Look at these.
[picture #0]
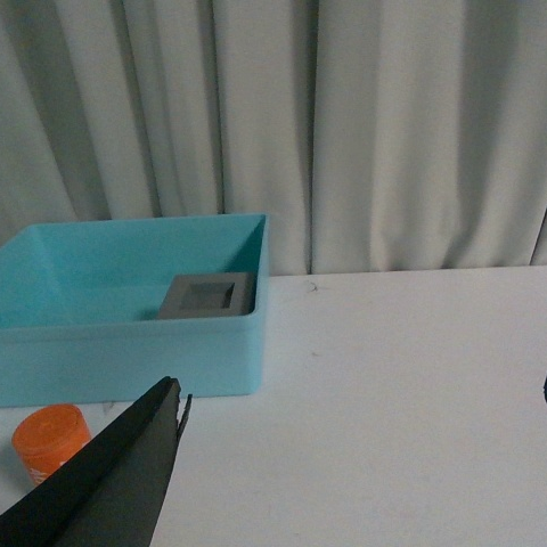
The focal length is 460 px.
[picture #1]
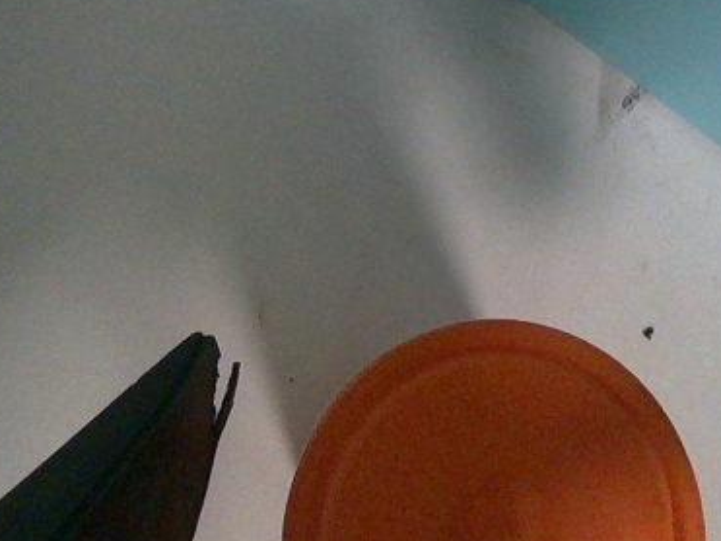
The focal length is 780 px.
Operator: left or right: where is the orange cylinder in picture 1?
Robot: right
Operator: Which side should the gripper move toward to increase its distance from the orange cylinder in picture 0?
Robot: right
